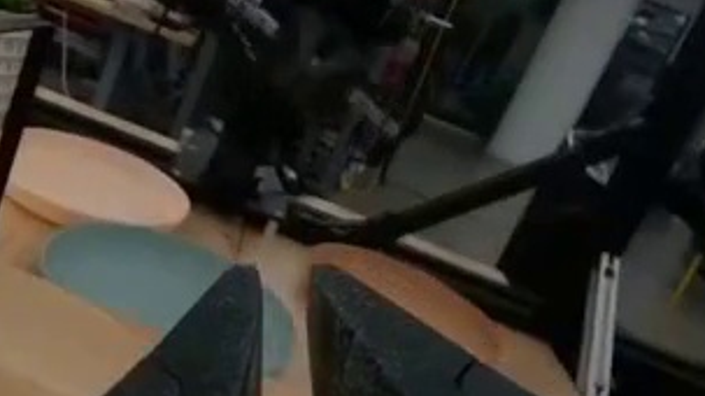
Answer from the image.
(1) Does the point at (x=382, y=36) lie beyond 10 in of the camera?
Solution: yes
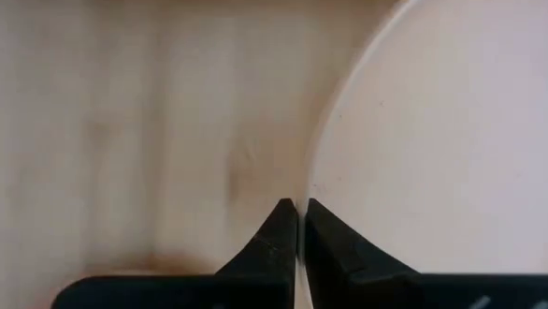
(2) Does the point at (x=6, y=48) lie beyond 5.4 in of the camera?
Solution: yes
